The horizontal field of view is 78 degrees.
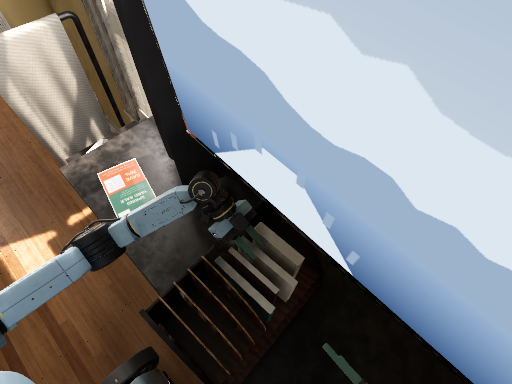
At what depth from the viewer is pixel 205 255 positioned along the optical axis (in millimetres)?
797

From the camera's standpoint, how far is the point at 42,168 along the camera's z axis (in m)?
2.398

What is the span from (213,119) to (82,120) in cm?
134.2

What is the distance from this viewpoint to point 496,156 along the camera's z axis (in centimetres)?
23.5

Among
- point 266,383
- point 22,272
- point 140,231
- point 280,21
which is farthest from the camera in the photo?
point 22,272

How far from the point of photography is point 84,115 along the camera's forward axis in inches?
64.23

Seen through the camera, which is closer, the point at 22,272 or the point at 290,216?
the point at 290,216

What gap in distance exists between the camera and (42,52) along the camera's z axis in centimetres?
131.4

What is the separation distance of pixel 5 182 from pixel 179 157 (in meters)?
2.076

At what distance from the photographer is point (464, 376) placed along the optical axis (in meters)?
0.534

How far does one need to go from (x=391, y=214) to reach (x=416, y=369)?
771mm

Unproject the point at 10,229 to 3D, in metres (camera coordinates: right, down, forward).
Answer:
(-1.650, 0.252, 2.131)

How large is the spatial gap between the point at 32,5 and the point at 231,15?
1975mm

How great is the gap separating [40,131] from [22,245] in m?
0.985

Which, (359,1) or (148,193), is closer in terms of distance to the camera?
(359,1)

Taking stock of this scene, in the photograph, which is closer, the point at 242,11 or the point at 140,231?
the point at 242,11

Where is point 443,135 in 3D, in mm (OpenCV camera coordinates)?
(152, -46, 257)

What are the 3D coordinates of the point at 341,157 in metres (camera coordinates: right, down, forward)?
(0.103, -0.041, 0.381)

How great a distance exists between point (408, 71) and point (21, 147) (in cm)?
299.5

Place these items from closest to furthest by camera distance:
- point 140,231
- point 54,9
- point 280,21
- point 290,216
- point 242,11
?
1. point 280,21
2. point 242,11
3. point 290,216
4. point 140,231
5. point 54,9

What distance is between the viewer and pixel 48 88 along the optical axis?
1.424 m

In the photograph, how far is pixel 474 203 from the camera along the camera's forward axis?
27.8 cm

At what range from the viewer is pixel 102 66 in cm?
175.8
